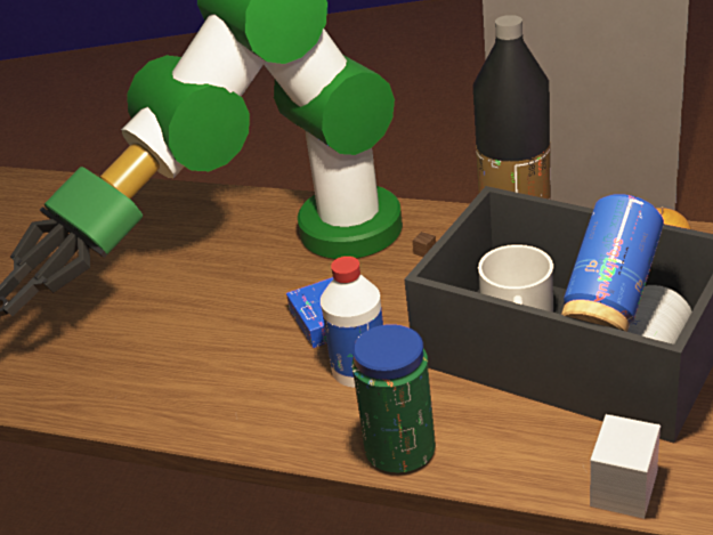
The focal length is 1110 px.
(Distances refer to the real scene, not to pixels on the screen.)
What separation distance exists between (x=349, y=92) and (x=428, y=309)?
0.291 meters

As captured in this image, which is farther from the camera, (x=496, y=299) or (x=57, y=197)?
(x=57, y=197)

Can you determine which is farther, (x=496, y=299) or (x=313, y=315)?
(x=313, y=315)

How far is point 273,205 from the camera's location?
5.130ft

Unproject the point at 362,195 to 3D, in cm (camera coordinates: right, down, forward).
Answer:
(0.7, -9.2, 141.8)

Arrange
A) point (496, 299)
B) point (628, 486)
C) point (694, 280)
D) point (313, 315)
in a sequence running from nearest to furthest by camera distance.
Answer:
1. point (628, 486)
2. point (496, 299)
3. point (694, 280)
4. point (313, 315)

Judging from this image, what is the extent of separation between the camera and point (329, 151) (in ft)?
4.507

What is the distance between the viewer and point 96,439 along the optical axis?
121.7 cm

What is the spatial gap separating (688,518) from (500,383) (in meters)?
0.250

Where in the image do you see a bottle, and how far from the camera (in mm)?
[348,314], 1177 mm

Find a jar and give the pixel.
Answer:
[394, 398]

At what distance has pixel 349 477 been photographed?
1128 mm

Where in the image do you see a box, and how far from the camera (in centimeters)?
(624, 465), 101.3 centimeters

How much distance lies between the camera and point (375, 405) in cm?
106.8

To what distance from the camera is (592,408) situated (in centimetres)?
114.8

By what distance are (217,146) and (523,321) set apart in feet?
1.379

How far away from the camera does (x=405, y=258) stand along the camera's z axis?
1425 millimetres

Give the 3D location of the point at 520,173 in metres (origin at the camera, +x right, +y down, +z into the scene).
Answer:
(0.193, -0.110, 1.300)

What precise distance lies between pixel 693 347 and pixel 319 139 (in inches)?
20.03

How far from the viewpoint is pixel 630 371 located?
3.582 feet
